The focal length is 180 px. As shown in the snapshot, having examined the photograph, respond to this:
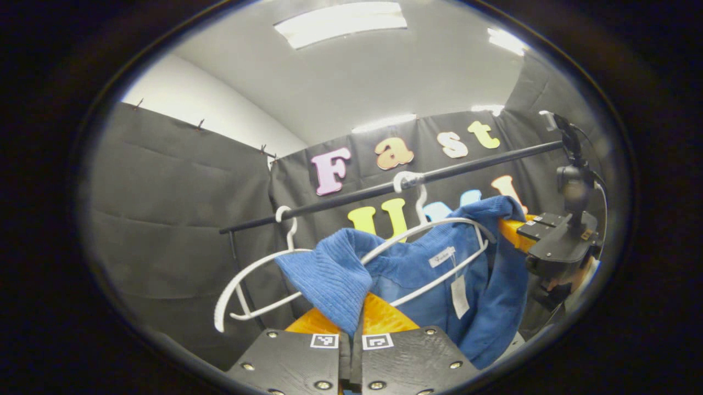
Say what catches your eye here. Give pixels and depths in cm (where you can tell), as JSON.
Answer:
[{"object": "white plastic hanger", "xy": [423, 227]}, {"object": "black rail", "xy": [384, 190], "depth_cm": 31.2}]

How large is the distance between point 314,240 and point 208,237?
688 mm

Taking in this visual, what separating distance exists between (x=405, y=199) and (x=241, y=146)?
139.1cm

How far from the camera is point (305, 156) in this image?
1.427m

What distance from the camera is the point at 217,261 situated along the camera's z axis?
0.711 m

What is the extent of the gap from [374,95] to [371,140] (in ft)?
3.601

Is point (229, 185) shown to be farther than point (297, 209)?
Yes

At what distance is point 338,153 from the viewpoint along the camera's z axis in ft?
4.331

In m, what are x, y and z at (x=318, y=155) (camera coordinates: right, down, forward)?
(-0.267, -0.404, 1.383)

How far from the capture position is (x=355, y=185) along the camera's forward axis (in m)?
1.203

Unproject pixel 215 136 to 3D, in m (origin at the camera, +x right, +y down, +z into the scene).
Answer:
(-1.064, -0.550, 0.979)

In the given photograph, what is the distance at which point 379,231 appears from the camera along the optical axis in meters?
1.033

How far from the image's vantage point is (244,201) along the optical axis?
109.2 centimetres

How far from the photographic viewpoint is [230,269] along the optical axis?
30.40 inches

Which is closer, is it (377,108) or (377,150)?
(377,150)

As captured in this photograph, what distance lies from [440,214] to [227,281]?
4.348 ft

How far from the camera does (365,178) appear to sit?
1.182m
